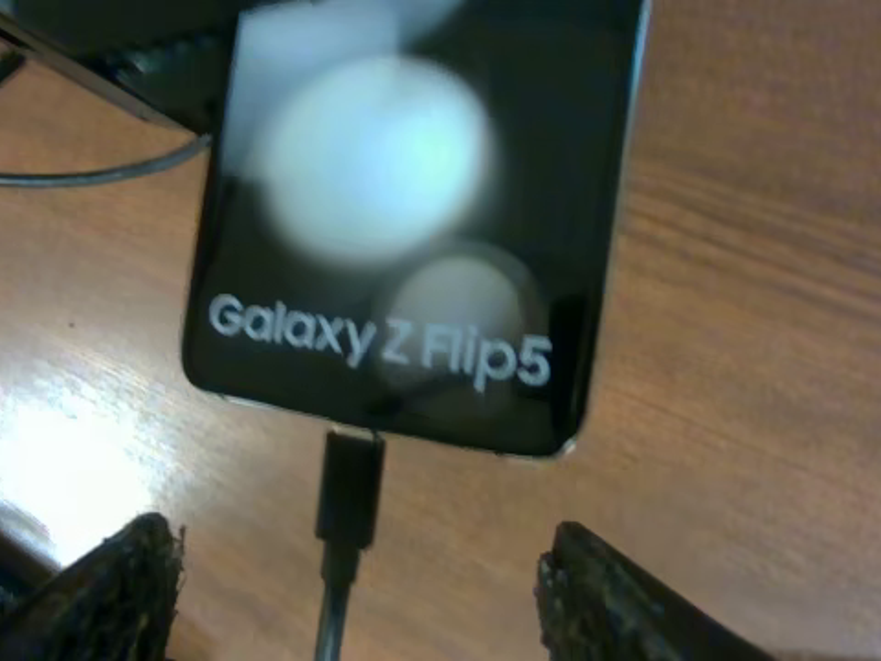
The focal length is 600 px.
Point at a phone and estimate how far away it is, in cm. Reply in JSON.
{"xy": [413, 191], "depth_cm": 9.5}
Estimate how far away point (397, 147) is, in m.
0.10
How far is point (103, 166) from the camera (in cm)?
40.4
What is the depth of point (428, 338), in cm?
9.2
